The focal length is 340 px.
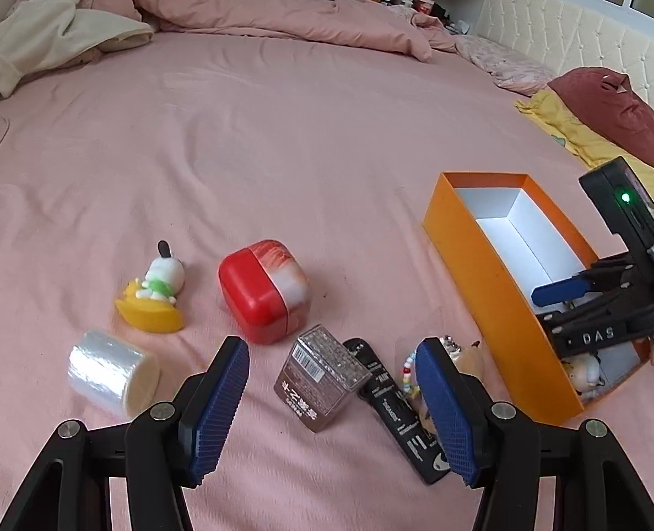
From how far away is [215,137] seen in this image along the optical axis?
1.240 ft

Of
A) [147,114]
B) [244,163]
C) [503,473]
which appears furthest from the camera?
[147,114]

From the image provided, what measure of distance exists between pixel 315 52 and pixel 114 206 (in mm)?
711

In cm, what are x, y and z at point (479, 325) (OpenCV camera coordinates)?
(12.7, 5.0, 26.0)

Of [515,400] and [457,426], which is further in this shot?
[515,400]

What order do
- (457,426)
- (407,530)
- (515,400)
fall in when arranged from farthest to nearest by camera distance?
(515,400)
(407,530)
(457,426)

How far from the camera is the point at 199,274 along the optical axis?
0.243 meters

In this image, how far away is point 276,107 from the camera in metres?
0.464

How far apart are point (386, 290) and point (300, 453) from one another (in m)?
0.144

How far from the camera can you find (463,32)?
56.20 inches

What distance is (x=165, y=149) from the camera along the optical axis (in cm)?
34.3

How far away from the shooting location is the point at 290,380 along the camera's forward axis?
0.183 metres

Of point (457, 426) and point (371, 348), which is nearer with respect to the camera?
point (457, 426)

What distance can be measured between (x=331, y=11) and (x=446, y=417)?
45.53 inches

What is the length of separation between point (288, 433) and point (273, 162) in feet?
0.919

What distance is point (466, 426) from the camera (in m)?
0.070

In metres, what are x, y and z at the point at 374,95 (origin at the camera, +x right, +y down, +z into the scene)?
(0.090, -0.318, 0.574)

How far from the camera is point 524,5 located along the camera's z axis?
995 mm

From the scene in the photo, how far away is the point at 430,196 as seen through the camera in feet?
1.227

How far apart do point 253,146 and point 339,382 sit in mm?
308

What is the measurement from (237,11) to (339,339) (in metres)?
1.021

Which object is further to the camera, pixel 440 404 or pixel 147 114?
pixel 147 114

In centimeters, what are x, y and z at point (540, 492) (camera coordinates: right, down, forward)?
(15.1, 16.2, 16.3)
